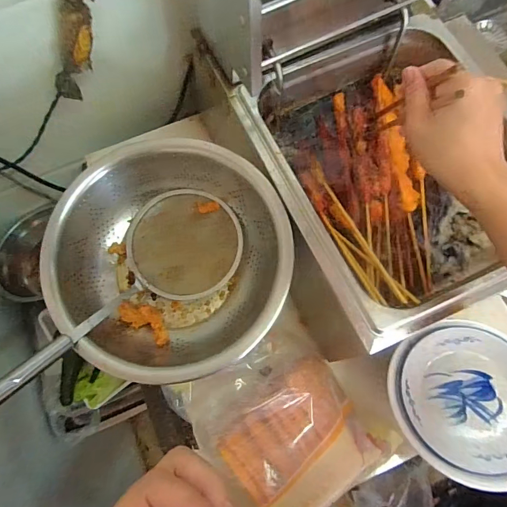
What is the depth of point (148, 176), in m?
0.409
